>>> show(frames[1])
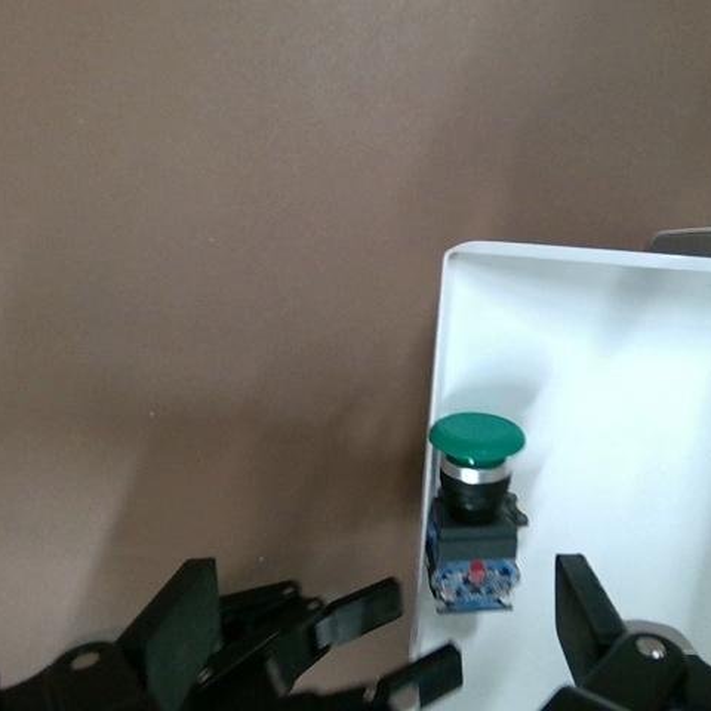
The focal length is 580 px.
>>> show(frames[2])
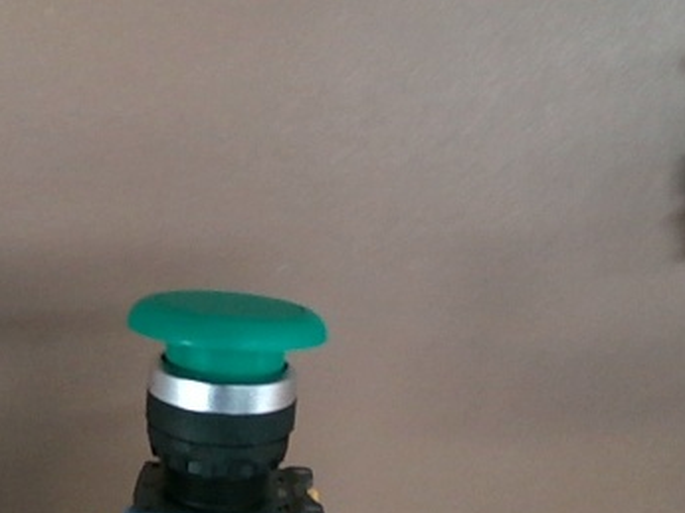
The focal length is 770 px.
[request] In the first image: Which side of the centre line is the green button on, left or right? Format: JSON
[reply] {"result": "right"}
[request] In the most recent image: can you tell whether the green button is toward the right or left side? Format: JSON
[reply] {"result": "left"}
